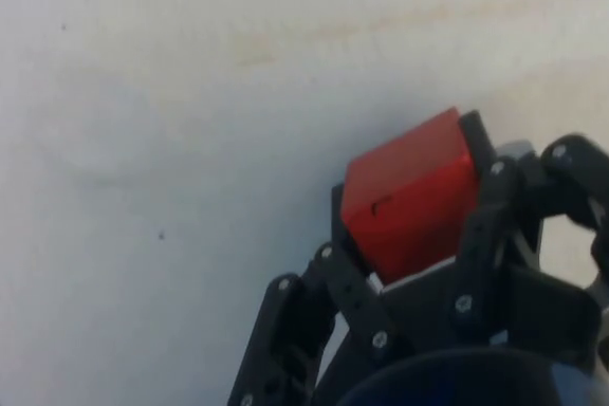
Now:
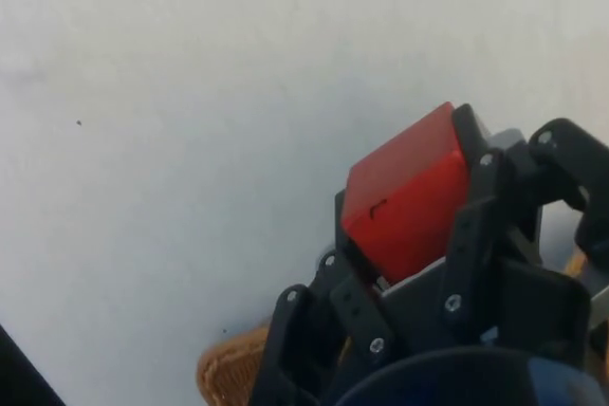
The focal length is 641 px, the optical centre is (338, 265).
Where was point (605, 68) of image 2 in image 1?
out of view
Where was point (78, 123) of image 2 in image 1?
[161, 237]
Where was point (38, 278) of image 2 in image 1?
[70, 388]
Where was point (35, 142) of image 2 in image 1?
[102, 250]
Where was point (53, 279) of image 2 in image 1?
[89, 391]
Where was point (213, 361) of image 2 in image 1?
out of view
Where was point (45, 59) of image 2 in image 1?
[137, 167]
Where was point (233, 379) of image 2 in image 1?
out of view
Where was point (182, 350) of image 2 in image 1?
out of view
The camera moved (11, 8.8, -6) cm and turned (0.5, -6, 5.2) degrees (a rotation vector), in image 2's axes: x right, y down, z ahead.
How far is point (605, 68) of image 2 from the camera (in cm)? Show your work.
In image 1: out of view, so can't triangulate
Depth ≈ 37.1 cm
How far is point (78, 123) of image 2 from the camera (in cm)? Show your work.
In image 1: (161, 237)
Lens distortion: small
Without the rotation = (161, 237) rotated by (-0.5, 6, -5.2) degrees = (230, 256)
Shift in x = 230 - 78 = 152 px
Pixels from centre = 230 - 338 = -108 px
Depth = (focal length · move right - pixels from centre · move ahead) / shift = (641 · 11 - (-108) · (-6)) / 152 = (7051 - 648) / 152 = 6403 / 152 = 42.1 cm
